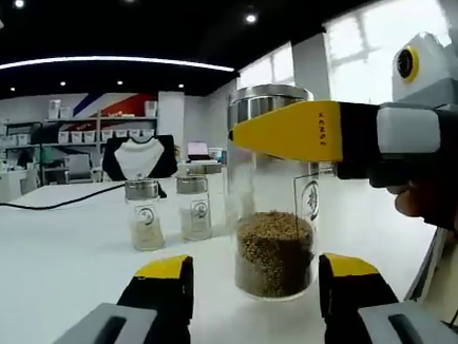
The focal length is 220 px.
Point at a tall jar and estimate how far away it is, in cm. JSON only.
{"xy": [273, 192], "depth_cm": 10.6}
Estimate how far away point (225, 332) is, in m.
0.112
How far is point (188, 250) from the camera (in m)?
0.247
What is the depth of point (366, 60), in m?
2.225
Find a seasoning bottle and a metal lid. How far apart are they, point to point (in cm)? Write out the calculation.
Seasoning bottle: pixel (141, 193), depth ≈ 23.6 cm
Metal lid: pixel (189, 185), depth ≈ 28.0 cm
Difference across the image ≈ 4.8 cm
Depth difference = 28.0 - 23.6 = 4.4 cm
Straight-line distance = √(difference across the image² + depth difference²) = √(4.8² + 4.4²) = 6.5 cm
